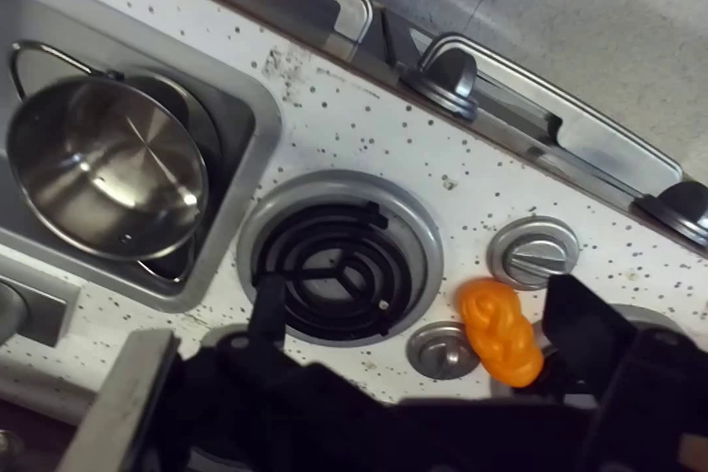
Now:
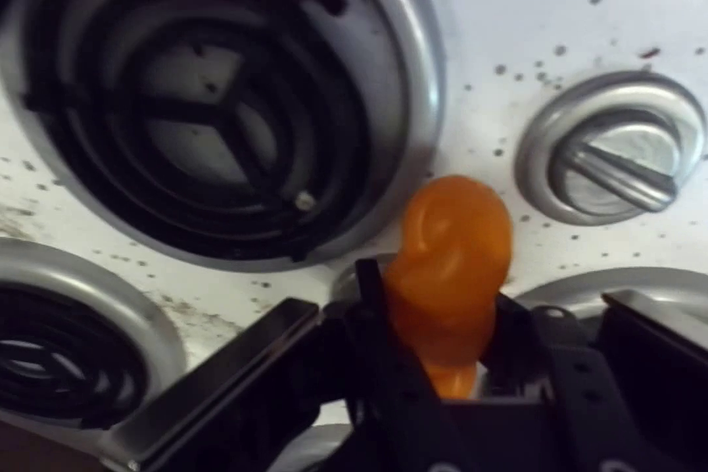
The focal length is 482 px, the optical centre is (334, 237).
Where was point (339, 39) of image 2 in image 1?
[388, 235]
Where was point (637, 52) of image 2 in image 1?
[526, 209]
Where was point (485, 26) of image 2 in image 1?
[451, 213]
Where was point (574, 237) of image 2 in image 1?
[535, 296]
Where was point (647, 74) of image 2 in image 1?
[535, 217]
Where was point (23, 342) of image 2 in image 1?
hidden
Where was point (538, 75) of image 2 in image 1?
[483, 226]
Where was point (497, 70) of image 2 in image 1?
[463, 228]
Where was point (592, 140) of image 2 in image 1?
[516, 252]
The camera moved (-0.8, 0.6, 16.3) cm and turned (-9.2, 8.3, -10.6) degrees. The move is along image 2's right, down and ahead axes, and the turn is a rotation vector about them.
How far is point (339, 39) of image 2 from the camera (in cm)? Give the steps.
Match in image 1: (388, 235)
Lens distortion: small
Corrected for the turn = (388, 235) rotated by (9.2, -8.3, 10.6) degrees = (325, 161)
Parallax in y = 161 − 39 = 122 px
Pixels from centre = 161 − 237 = -76 px
Depth = (focal length × move down − pixels from centre × move ahead) ÷ parallax = (482 × 0.6 − (-76) × 16.3) ÷ 122 = (289.2 − (-1238.8)) ÷ 122 = 1528 ÷ 122 = 12.5 cm
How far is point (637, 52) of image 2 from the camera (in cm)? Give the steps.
Match in image 1: (526, 209)
Lens distortion: small
Corrected for the turn = (526, 209) rotated by (9.2, -8.3, 10.6) degrees = (460, 162)
Parallax in x = 460 − 637 = -177 px
Pixels from centre = 460 − 334 = 126 px
Depth = (focal length × move right − pixels from centre × move ahead) ÷ parallax = (482 × (-0.8) − 126 × 16.3) ÷ (-177) = (-385.6 − 2053.8) ÷ (-177) = -2439.4 ÷ (-177) = 13.8 cm
